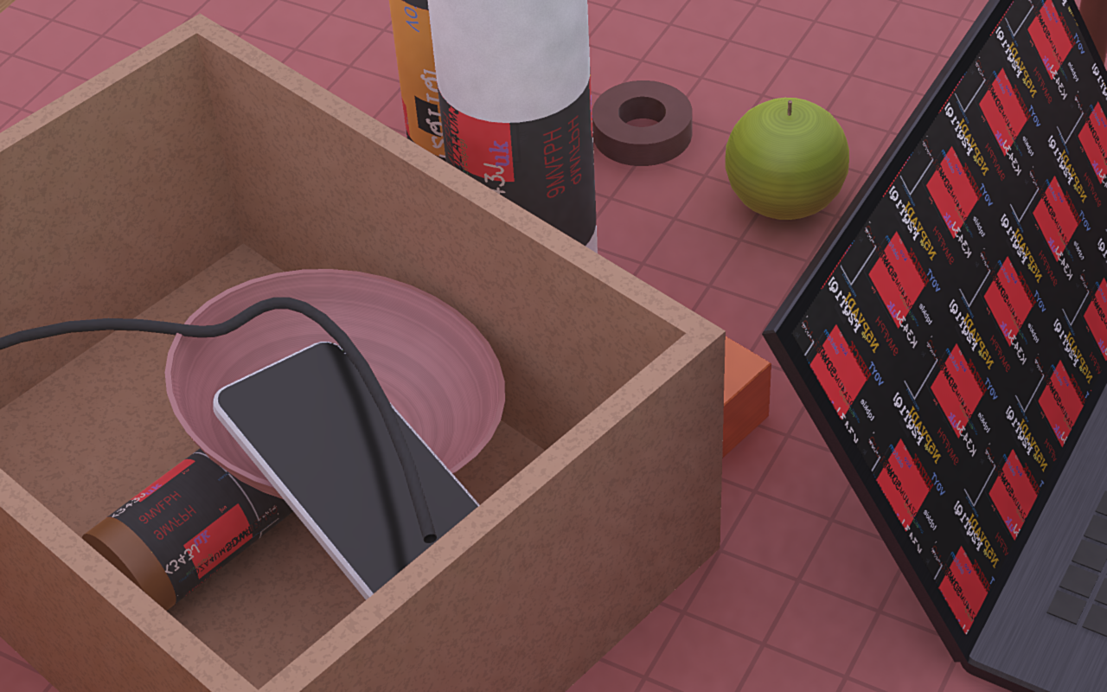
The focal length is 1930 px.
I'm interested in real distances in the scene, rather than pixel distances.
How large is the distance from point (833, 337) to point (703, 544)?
16.7 centimetres

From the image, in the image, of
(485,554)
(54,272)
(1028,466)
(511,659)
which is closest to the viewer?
(485,554)

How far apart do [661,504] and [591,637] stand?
0.257ft

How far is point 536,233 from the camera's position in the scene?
98.7 cm

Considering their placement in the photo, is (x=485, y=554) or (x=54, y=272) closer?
(x=485, y=554)

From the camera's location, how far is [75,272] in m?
1.140

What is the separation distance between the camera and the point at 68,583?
0.868 meters

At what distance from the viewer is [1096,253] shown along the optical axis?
111.2 centimetres

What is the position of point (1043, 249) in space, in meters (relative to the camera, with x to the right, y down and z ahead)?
(0.272, -0.054, 1.070)

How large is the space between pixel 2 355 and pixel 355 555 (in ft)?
1.052

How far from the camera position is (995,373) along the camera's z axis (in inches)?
40.34

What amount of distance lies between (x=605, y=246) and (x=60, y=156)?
0.343 meters

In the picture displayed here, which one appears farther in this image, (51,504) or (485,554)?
(51,504)

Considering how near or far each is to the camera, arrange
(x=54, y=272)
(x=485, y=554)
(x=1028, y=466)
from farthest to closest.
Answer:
(x=54, y=272), (x=1028, y=466), (x=485, y=554)

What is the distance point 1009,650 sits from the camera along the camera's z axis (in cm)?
98.6

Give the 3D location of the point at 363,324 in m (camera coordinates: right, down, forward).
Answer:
(-0.107, -0.012, 1.087)

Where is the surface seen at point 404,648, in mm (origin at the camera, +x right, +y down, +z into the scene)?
(-66, 133, 848)

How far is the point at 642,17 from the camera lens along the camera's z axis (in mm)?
1392

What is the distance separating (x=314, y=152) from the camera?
1100 millimetres

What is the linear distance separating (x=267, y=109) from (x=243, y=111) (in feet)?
0.095

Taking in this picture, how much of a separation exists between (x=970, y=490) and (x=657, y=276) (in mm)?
282

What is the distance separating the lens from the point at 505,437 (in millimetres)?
1115

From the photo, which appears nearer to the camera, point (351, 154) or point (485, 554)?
point (485, 554)
